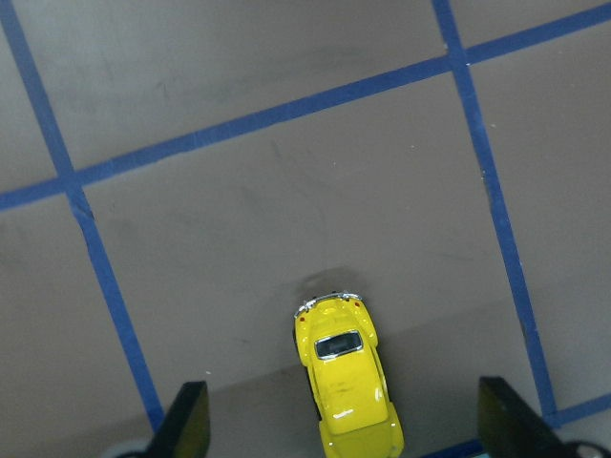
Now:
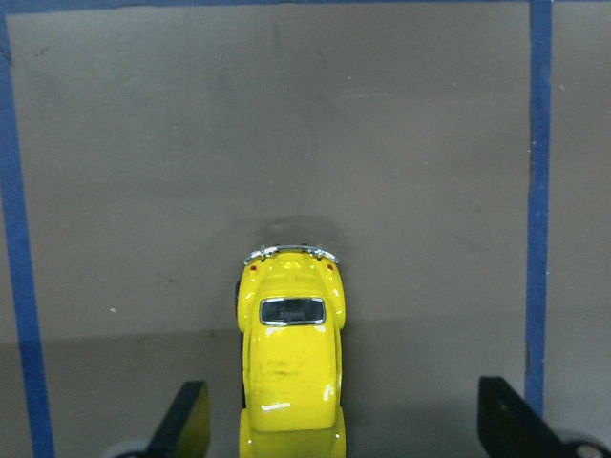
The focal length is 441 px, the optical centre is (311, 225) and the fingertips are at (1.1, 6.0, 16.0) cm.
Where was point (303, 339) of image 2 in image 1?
[350, 363]
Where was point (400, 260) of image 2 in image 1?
[407, 283]
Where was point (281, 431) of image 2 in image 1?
[351, 431]
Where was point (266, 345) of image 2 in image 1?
[326, 373]
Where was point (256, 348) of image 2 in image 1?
[319, 377]
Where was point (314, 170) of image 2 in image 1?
[327, 234]
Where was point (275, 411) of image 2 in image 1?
[344, 417]
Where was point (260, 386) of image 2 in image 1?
[329, 403]
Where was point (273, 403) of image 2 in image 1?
[341, 412]
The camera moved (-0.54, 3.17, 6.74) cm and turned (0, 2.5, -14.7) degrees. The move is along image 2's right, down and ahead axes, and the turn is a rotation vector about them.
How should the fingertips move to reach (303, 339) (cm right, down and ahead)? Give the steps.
Match in image 1: (350, 363)
Lens distortion: small
Without the rotation = (350, 363) rotated by (0, -2.5, 14.7) degrees = (295, 366)
Disparity in y = 366 - 339 = 27 px
Pixels from centre = 366 - 225 = 141 px
Depth = (focal length * move down - pixels from centre * move ahead) / disparity = (441 * 3.17 - 141 * 6.74) / 27 = (1397.97 - 950.34) / 27 = 447.63 / 27 = 16.6 cm
Right of the camera = (x - centre x) * depth / focal length = (303 - 311) * 16.6 / 441 = -0.3 cm
Down from the camera = (y - centre y) * depth / focal length = (339 - 225) * 16.6 / 441 = 4.3 cm
From the fingertips = (right, down, depth) - fingertips = (-0.3, 4.3, 16.6) - (1.1, 6.0, 16.0) = (-1.4, -1.7, 0.6) cm
Between the fingers? maybe
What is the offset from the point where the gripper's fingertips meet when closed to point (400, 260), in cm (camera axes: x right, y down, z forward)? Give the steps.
Match in image 1: (407, 283)
Lens distortion: small
Without the rotation = (407, 283) rotated by (0, -2.5, 14.7) degrees = (370, 302)
Disparity in y = 302 - 260 = 42 px
Pixels from centre = 302 - 225 = 77 px
Depth = (focal length * move down - pixels from centre * move ahead) / disparity = (441 * 3.17 - 77 * 6.74) / 42 = (1397.97 - 518.98) / 42 = 878.99 / 42 = 20.9 cm
Right of the camera = (x - centre x) * depth / focal length = (400 - 311) * 20.9 / 441 = 4.2 cm
Down from the camera = (y - centre y) * depth / focal length = (260 - 225) * 20.9 / 441 = 1.7 cm
From the fingertips = (right, down, depth) - fingertips = (4.2, 1.7, 20.9) - (1.1, 6.0, 16.0) = (3.1, -4.3, 4.9) cm
Between the fingers? no
